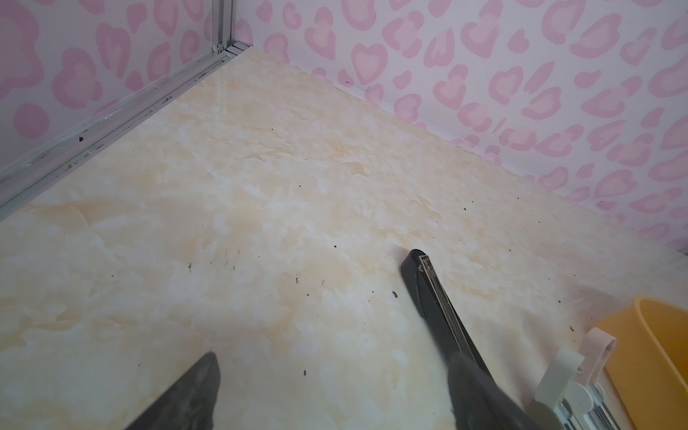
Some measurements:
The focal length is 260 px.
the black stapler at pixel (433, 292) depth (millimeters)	272
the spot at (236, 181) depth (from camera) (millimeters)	298
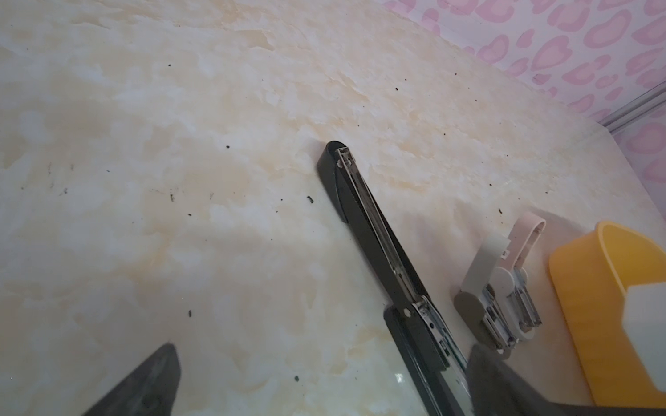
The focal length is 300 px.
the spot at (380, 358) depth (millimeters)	229
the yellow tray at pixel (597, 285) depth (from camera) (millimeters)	316
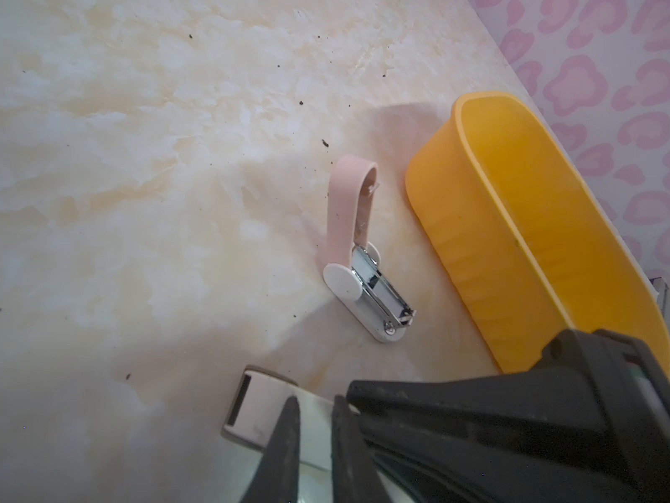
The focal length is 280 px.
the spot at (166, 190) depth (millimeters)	144
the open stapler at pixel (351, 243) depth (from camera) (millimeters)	145
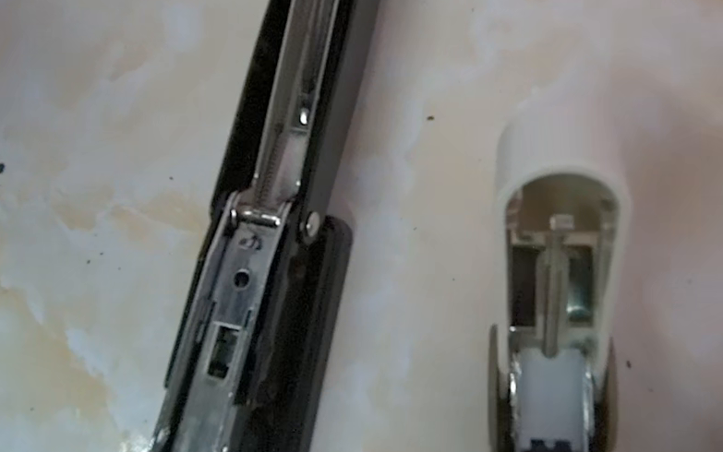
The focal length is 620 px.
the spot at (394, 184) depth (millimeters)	171
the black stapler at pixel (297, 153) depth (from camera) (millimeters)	154
